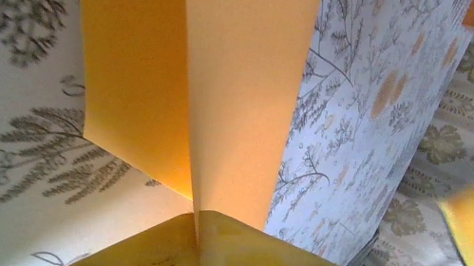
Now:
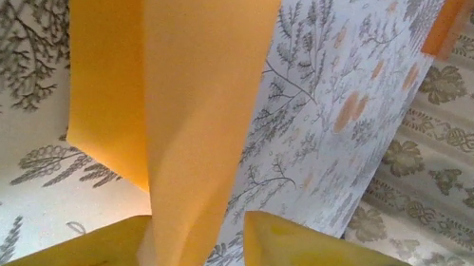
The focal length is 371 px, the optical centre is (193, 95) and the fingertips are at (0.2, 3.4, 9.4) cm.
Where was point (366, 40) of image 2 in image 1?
[407, 7]
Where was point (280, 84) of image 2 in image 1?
[311, 60]
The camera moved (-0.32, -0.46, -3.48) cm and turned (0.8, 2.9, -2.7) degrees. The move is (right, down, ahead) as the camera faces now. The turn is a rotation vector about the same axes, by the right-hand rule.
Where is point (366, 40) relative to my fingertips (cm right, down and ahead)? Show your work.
Match in image 1: (407, 7)
Lens distortion: small
Without the rotation = (407, 7) rotated by (-0.8, -2.9, 2.7) degrees = (386, 24)
Parallax in x = 386 - 366 = 20 px
Pixels from centre = 386 - 193 = 193 px
Depth = (focal length * move right - pixels from centre * move ahead) / parallax = (371 * (-0.32) - 193 * (-3.48)) / 20 = (-118.72 - (-671.64)) / 20 = 552.92 / 20 = 27.6 cm
Right of the camera = (x - centre x) * depth / focal length = (366 - 193) * 27.6 / 371 = 12.9 cm
Down from the camera = (y - centre y) * depth / focal length = (40 - 95) * 27.6 / 371 = -4.1 cm
Offset = (right, down, depth) - fingertips = (12.9, -4.1, 27.6) - (0.2, 3.4, 9.4) = (12.7, -7.5, 18.2) cm
Is that point where the fingertips would close? no
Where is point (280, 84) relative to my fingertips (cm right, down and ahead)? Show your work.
Match in image 1: (311, 60)
Lens distortion: small
Without the rotation = (311, 60) rotated by (-0.8, -2.9, 2.7) degrees = (292, 71)
Parallax in y = 71 - 84 = -13 px
Pixels from centre = 71 - 95 = -24 px
Depth = (focal length * move down - pixels from centre * move ahead) / parallax = (371 * (-0.46) - (-24) * (-3.48)) / (-13) = (-170.66 - 83.52) / (-13) = -254.18 / (-13) = 19.6 cm
Right of the camera = (x - centre x) * depth / focal length = (280 - 193) * 19.6 / 371 = 4.6 cm
Down from the camera = (y - centre y) * depth / focal length = (84 - 95) * 19.6 / 371 = -0.6 cm
Offset = (right, down, depth) - fingertips = (4.6, -0.6, 19.6) - (0.2, 3.4, 9.4) = (4.4, -4.0, 10.2) cm
Is that point where the fingertips would close? no
